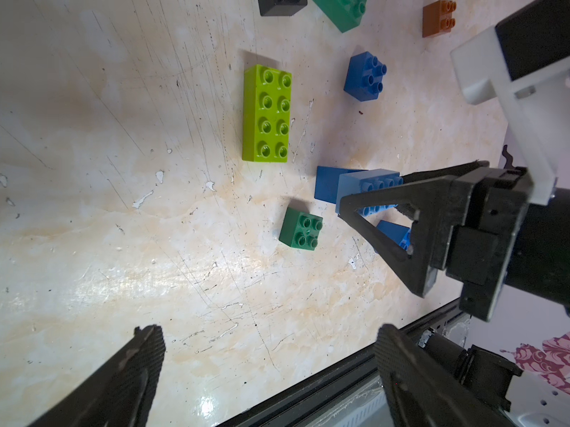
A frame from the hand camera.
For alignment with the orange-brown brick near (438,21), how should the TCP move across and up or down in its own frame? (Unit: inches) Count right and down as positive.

(8, -6)

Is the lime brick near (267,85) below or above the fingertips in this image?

Above

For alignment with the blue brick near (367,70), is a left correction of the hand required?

Nope

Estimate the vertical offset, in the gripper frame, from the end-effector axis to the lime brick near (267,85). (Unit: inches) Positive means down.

-3

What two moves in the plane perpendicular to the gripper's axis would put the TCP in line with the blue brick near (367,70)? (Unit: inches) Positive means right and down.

(4, -4)

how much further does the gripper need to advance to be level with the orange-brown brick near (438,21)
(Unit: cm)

29

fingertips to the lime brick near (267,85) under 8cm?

Nope

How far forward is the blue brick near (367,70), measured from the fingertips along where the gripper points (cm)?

20

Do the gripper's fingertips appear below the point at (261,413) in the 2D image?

Nope

